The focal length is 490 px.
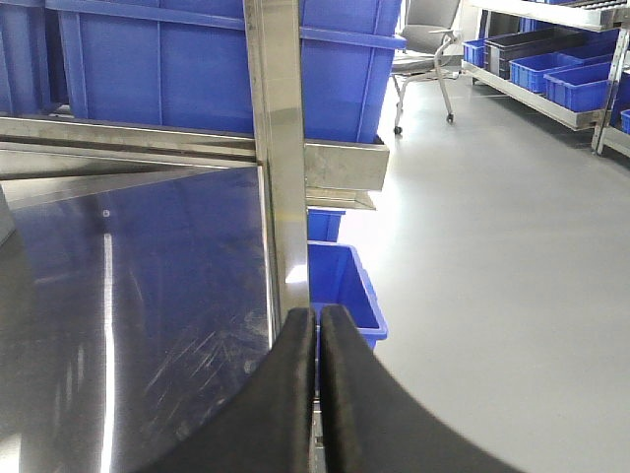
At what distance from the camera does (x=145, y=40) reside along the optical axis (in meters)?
0.665

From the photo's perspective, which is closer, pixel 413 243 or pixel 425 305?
pixel 425 305

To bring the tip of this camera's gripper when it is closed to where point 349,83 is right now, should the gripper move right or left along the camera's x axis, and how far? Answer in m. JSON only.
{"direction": "right", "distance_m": 0.051}

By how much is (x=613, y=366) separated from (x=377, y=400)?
1.579m

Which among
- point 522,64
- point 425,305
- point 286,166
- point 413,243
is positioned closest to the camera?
point 286,166

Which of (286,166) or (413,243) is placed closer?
(286,166)

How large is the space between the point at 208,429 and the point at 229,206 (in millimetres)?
482

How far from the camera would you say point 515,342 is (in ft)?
4.806

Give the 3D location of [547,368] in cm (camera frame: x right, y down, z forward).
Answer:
(64.7, 40.8, 137.1)

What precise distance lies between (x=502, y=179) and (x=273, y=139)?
208.3 centimetres

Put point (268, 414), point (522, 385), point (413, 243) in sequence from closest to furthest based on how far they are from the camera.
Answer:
point (268, 414), point (522, 385), point (413, 243)

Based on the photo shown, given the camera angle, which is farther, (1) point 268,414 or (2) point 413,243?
(2) point 413,243

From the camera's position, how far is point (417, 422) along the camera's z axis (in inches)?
2.77

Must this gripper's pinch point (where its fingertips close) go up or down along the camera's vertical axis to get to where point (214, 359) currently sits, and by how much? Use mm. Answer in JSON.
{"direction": "down", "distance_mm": 63}

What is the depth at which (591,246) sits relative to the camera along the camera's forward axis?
1911 mm

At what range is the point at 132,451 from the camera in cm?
26.6

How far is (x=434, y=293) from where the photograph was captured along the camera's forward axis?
1.677 m

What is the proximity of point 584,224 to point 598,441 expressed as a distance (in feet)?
3.718

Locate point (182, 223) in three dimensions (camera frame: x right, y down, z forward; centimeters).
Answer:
(-13.8, 0.2, 50.9)

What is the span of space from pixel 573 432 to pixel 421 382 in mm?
370

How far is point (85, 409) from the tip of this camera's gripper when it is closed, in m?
0.234

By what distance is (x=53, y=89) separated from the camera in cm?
71.5

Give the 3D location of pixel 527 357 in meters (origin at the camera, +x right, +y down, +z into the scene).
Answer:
(0.607, 0.390, 1.411)

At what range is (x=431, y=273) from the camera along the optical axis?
1780 mm

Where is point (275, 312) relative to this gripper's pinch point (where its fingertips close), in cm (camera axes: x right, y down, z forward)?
(-3.2, 4.4, 27.2)

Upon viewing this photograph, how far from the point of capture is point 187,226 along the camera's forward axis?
1.646 feet

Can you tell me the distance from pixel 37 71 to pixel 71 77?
0.151 ft
